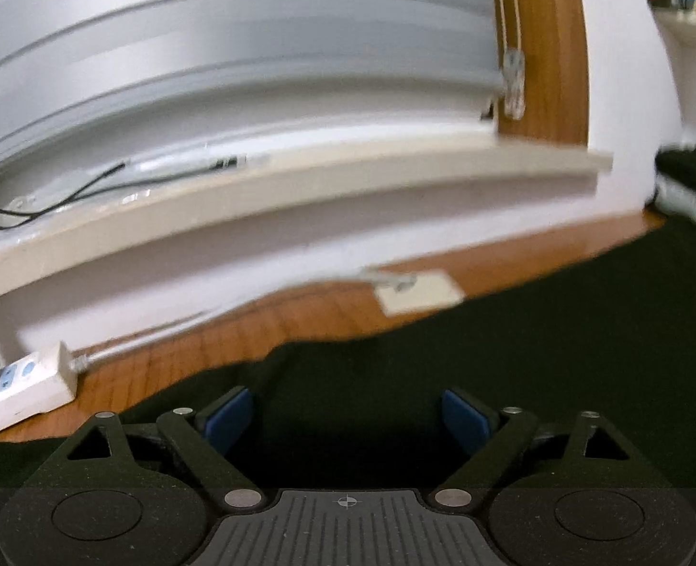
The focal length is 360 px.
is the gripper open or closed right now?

The gripper is open.

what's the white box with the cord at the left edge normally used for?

It looks like a power strip, used to plug in several electrical devices.

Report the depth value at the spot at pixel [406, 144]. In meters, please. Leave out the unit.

0.334

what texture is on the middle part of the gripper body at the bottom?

parallel raised ridges

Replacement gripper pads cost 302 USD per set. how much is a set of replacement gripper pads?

302 USD

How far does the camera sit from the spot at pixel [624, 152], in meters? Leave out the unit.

0.477

